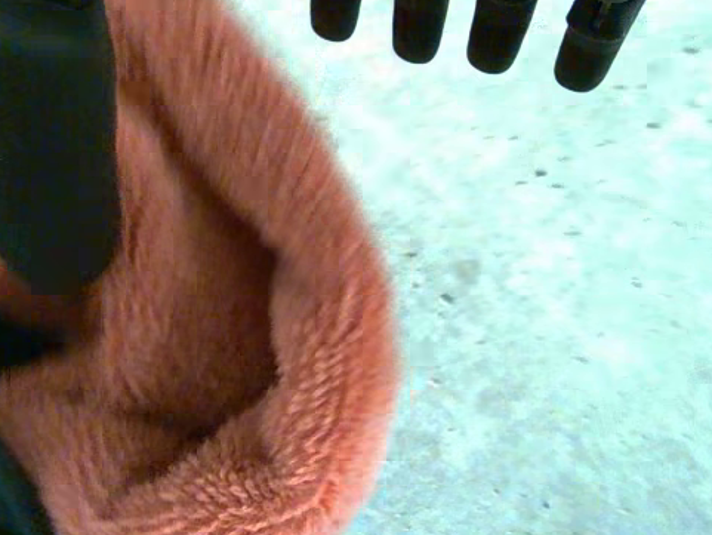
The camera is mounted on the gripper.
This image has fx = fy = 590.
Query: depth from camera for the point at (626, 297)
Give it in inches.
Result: approximately 22.3 inches
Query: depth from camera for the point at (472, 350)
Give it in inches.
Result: approximately 22.4 inches
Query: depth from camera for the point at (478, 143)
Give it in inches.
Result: approximately 21.7 inches
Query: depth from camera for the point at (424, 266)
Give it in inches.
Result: approximately 22.1 inches
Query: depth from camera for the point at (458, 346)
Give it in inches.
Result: approximately 22.4 inches
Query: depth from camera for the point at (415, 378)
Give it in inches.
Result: approximately 22.5 inches
